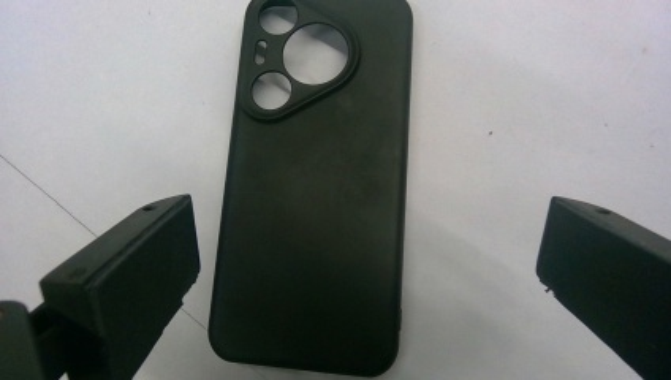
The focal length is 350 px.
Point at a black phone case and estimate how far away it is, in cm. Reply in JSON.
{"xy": [306, 314], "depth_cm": 14.1}
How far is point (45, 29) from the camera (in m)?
0.179
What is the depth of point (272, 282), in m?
0.145
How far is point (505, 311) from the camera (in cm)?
14.0
